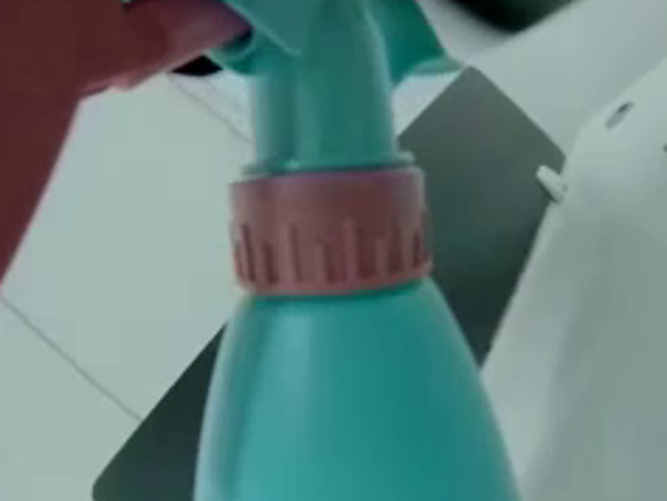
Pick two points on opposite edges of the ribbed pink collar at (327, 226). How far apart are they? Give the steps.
Physical size ≈ 2.3 cm
Edges: (323, 170), (333, 294)
Size in pixels = √((333 − 323)² + (294 − 170)²) = 124 px
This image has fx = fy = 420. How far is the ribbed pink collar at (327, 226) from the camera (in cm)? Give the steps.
Depth = focal length × physical size / size in pixels = 420 × 2.3 / 124 = 7.8 cm
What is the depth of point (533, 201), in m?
0.588
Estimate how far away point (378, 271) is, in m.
0.083
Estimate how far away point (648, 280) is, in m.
0.321
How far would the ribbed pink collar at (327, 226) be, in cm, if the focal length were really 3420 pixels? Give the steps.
Depth = focal length × physical size / size in pixels = 3420 × 2.3 / 124 = 63.4 cm
